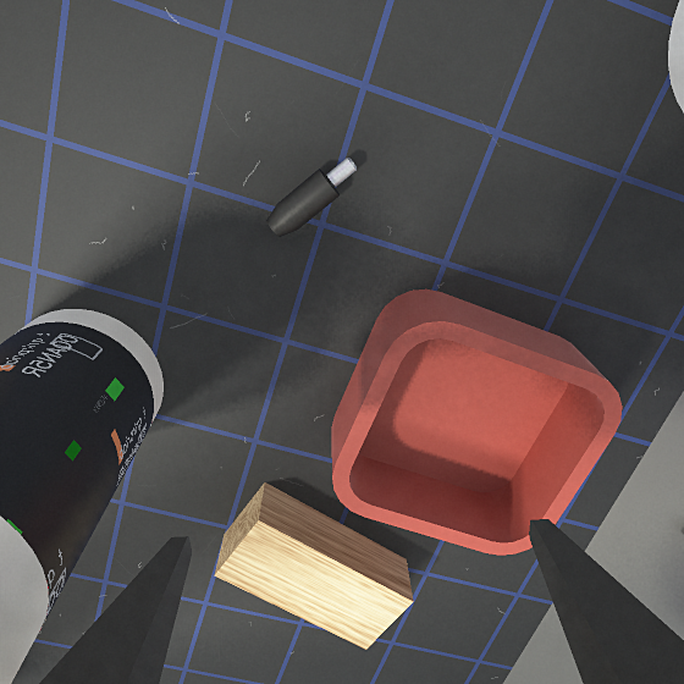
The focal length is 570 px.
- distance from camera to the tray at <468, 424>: 25.3 cm
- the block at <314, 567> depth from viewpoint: 25.3 cm
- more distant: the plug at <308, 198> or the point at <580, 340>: The point at <580, 340>
